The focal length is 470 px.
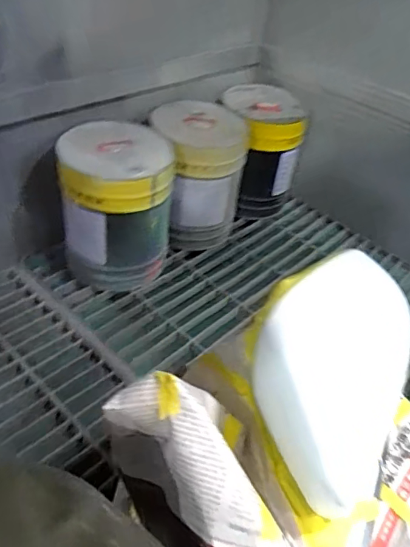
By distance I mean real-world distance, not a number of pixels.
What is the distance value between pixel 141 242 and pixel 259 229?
49.1 cm

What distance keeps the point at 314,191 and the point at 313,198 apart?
27 millimetres

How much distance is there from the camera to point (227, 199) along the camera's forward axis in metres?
1.42

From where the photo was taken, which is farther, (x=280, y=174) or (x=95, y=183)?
(x=280, y=174)

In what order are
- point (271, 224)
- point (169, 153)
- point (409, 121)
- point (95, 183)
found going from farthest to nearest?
point (271, 224), point (409, 121), point (169, 153), point (95, 183)

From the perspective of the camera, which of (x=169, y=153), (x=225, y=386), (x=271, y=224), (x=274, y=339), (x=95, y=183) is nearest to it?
(x=274, y=339)

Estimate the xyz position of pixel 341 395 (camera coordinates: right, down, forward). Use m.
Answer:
(0.120, 0.106, 0.406)

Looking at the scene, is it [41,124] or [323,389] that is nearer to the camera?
[323,389]

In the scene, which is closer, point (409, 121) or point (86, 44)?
point (86, 44)

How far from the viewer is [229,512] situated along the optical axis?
1.069 feet

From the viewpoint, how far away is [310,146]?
1599 mm

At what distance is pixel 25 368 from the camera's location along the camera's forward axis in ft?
3.42

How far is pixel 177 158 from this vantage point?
3.912ft

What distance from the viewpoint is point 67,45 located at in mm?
1009

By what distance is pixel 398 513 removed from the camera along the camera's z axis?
0.43 meters

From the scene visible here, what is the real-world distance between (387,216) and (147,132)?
833mm

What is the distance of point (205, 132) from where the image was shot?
1.21 metres

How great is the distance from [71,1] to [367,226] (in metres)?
1.09

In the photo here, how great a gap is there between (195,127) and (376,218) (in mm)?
702

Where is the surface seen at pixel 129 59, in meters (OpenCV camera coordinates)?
(-0.176, -0.510, 1.133)

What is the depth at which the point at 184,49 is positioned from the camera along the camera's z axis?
126.9 cm

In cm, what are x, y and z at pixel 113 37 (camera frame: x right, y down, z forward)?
(-20.3, -53.4, 107.4)

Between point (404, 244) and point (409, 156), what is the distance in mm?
280
